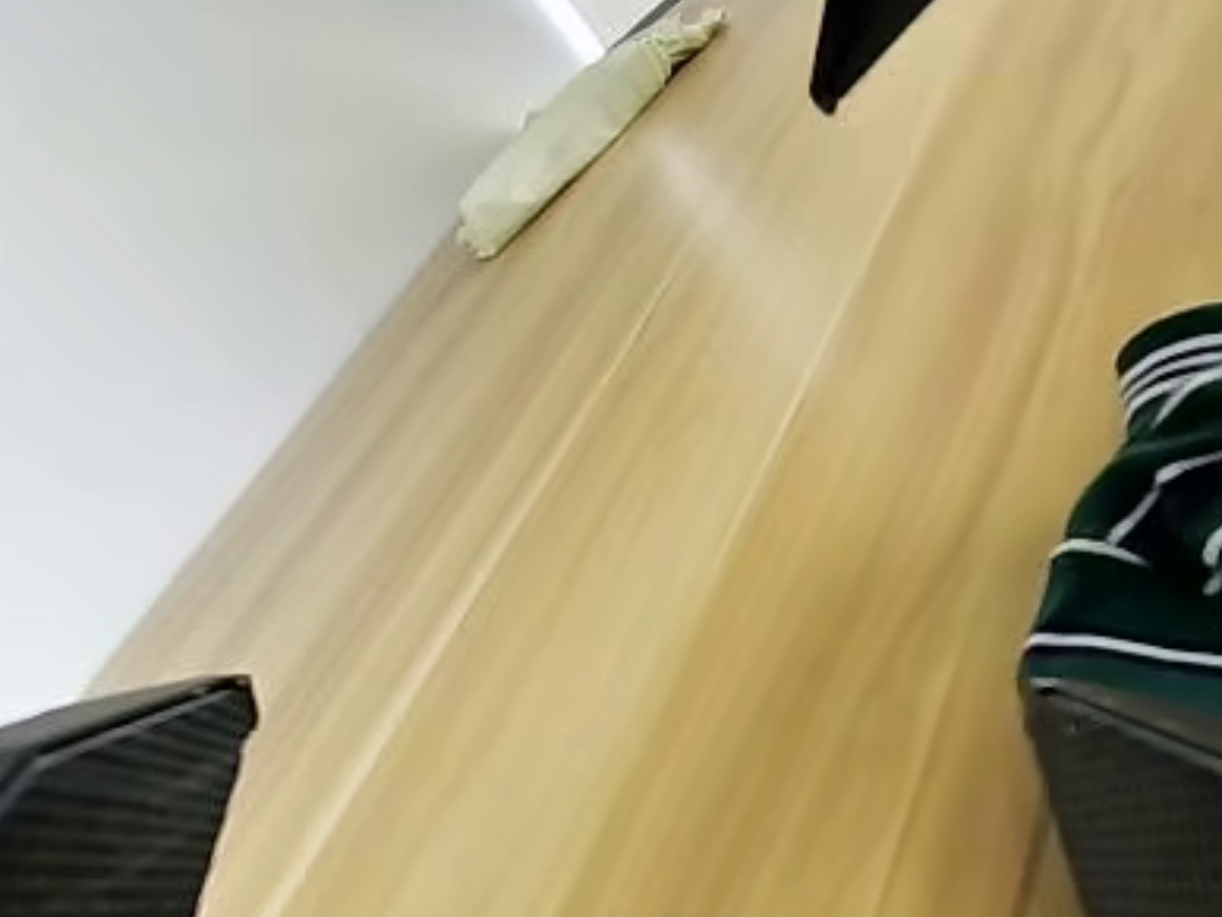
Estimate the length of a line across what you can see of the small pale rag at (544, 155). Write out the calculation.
Real size ≈ 21.0 cm
Opposite edges: (458, 237), (685, 23)
Size in the image = √((685 - 458)² + (237 - 23)²) = 312 px
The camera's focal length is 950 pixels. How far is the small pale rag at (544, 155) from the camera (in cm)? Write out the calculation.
Distance = focal length × real size / size in the image = 950 × 21.0 / 312 = 63.9 cm
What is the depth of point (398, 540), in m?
0.43
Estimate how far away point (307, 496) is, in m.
0.60
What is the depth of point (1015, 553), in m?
0.18
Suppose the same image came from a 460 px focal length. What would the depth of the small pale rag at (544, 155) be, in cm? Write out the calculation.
Distance = focal length × real size / size in the image = 460 × 21.0 / 312 = 31.0 cm
